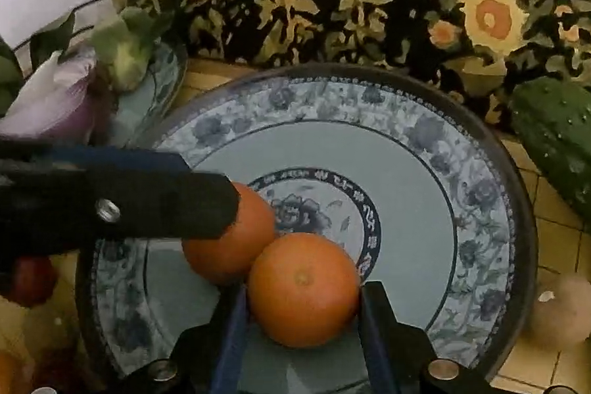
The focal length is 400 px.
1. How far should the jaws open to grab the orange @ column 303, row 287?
3.3 centimeters.
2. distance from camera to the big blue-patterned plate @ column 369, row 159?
17.0 centimeters.
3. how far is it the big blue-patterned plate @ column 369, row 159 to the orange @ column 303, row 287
7.9 centimeters.
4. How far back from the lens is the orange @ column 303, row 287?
10.8 centimeters.
